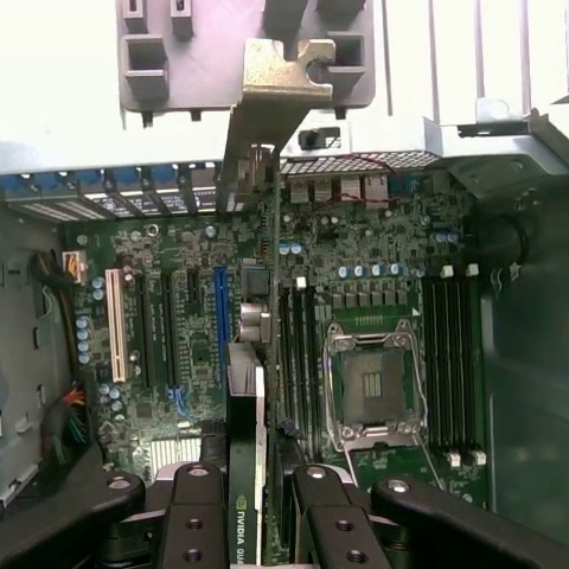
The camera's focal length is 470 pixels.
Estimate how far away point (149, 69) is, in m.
0.36
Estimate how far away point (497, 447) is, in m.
0.36
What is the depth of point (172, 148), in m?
0.22
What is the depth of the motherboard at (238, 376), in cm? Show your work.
Real size ≈ 31.1 cm
Edge pixels: (86, 396), (478, 346)
Apparent size = √((478 − 86)² + (396 − 346)²) = 395 px
Depth = focal length × real size / apparent size = 470 × 31.1 / 395 = 37.0 cm
